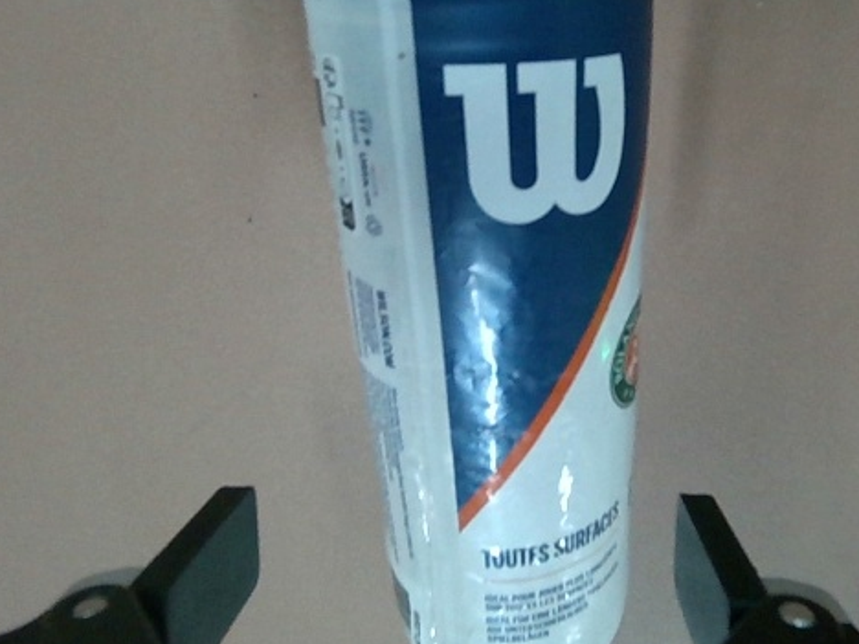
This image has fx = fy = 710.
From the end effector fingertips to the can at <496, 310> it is 6 cm.
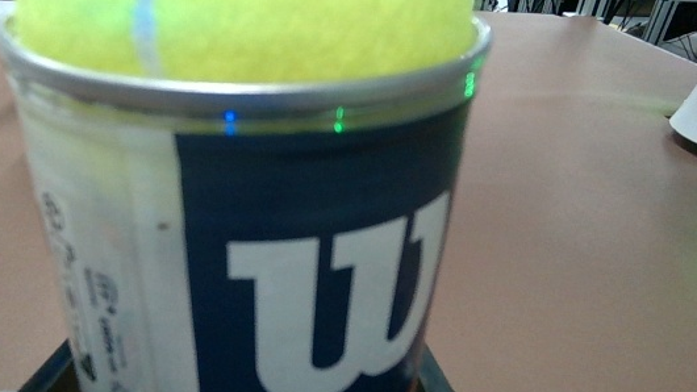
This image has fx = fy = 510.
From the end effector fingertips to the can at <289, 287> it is 10 cm.
